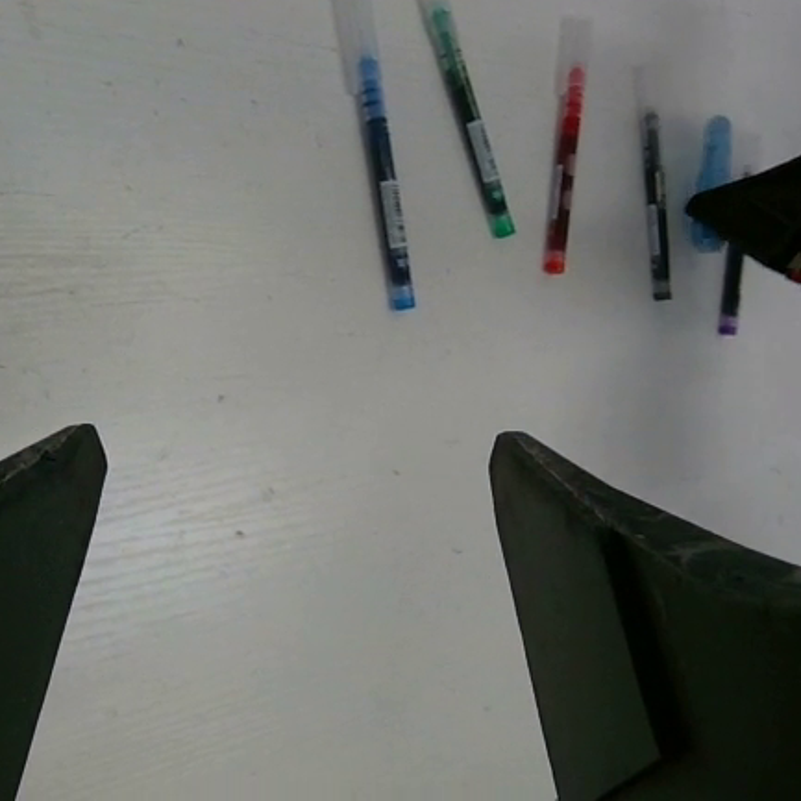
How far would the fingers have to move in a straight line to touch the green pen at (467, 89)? 25.7 cm
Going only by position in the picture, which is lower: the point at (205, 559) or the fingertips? the point at (205, 559)
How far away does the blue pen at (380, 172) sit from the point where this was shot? 32.2 cm
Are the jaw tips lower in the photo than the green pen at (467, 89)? yes
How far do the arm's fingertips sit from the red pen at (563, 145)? 30.6 cm
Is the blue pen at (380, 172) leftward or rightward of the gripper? right
